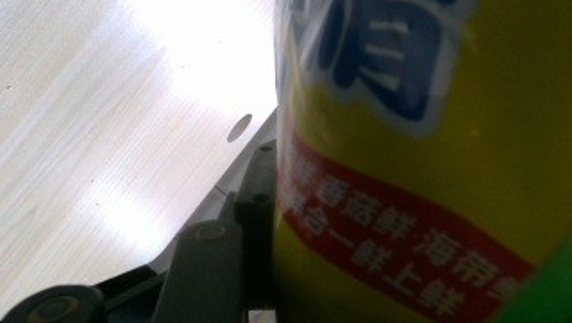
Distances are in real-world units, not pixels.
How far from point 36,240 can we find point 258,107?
33.3 cm

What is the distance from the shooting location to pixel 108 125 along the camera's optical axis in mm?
297

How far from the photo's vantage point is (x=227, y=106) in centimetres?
47.4

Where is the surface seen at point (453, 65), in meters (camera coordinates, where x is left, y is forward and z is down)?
(-0.021, 0.046, -0.012)

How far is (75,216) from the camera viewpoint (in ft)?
1.16

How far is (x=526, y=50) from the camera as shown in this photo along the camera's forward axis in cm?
4.3

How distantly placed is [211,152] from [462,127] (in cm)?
51.6

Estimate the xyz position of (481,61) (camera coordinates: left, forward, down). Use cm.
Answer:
(-2.4, 4.5, -1.2)

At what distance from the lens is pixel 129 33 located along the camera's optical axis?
0.807 feet

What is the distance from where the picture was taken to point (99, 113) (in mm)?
279

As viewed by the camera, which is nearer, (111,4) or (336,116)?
(336,116)

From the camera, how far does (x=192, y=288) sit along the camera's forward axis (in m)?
0.07

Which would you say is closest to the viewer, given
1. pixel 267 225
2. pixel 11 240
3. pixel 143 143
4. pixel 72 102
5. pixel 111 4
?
pixel 267 225

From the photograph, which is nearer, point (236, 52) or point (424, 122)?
point (424, 122)

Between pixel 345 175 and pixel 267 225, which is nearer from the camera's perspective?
pixel 345 175

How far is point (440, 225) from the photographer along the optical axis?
0.05 metres

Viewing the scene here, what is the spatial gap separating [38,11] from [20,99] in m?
0.05

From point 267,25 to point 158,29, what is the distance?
0.545 feet

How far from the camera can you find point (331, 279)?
6.3 centimetres

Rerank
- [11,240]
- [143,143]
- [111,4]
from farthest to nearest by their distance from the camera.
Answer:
[143,143] → [11,240] → [111,4]

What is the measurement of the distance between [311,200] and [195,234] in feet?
0.09

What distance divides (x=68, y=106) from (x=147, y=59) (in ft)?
0.20

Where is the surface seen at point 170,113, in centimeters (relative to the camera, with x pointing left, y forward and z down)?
(10.7, 36.8, -4.5)
